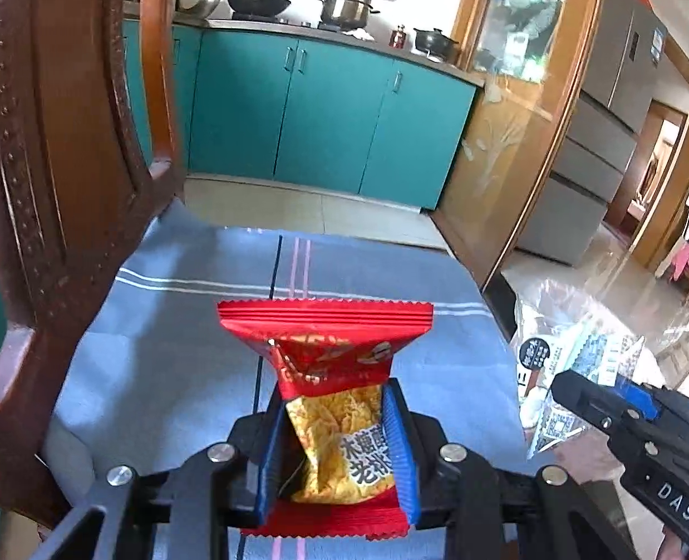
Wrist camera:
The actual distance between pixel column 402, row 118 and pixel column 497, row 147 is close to 0.45 m.
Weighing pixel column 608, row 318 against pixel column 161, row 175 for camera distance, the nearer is pixel column 161, row 175.
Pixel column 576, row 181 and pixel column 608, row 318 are 1.49 m apart.
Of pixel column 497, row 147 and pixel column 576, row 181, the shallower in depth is pixel column 497, row 147.
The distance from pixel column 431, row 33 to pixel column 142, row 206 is 1.84 m.
